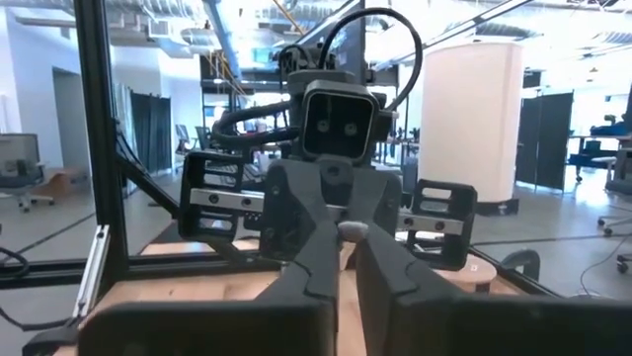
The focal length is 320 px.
**Question:** Tell me how much more distant the spot at column 555, row 65 is than the spot at column 356, row 134. In feet, please.
**Answer:** 14.6 feet farther.

**Question:** Of the spot at column 123, row 14 and the spot at column 437, row 134, which is a longer way from the camera?
**Answer:** Looks like the spot at column 123, row 14.

**Question:** Camera-to-spot at column 614, row 38 range, in feet?
**Answer:** Depth: 14.9 feet.

**Question:** From this vantage point, how far off is the spot at column 55, row 147, in feet?
**Answer:** It's 14.8 feet away.

